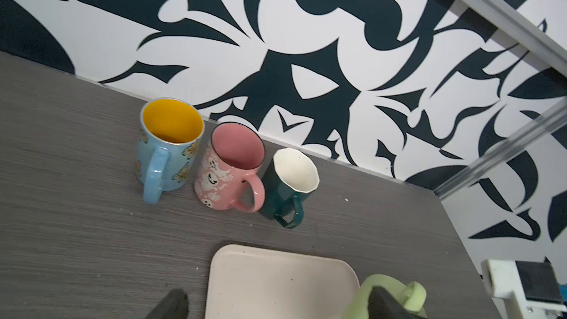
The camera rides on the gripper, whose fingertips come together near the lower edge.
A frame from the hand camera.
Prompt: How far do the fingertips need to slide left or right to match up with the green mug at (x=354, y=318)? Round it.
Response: 9 centimetres right

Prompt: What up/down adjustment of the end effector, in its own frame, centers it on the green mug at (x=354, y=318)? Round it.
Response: 18 centimetres down

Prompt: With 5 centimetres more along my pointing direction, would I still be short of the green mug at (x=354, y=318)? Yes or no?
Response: Yes

